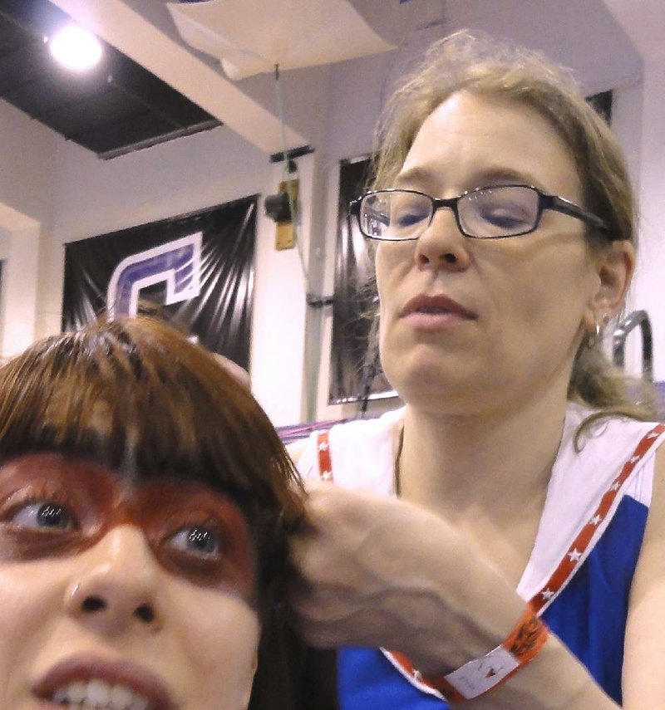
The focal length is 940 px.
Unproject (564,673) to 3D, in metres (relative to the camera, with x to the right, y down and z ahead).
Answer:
(0.14, 0.20, 0.58)

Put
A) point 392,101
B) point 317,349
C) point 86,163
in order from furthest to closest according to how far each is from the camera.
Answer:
point 86,163
point 317,349
point 392,101

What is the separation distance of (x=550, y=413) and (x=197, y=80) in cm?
270

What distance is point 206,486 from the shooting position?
536mm

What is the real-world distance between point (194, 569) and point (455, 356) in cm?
37

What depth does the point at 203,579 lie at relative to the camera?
1.68ft

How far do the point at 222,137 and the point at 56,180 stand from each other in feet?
3.51

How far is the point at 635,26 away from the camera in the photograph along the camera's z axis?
270cm

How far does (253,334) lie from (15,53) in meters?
1.58

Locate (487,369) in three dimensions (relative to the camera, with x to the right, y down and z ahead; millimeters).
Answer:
(135, 12, 816)

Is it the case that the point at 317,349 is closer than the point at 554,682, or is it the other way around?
the point at 554,682

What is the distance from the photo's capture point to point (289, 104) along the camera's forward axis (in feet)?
11.6

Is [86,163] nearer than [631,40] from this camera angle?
No

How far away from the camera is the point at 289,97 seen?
3.55 meters

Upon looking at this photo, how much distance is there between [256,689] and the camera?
22.1 inches

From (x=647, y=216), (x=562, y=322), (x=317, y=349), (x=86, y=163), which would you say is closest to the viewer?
(x=562, y=322)

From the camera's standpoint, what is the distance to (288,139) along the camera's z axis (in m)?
3.63

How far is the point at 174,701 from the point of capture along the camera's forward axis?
466 millimetres

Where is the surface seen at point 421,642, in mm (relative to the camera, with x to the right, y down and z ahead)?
(52, 168, 548)

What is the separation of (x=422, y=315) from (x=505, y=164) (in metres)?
0.16

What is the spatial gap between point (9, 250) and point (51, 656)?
179 inches

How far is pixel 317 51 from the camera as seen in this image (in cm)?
283

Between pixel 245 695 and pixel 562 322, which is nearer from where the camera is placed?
pixel 245 695
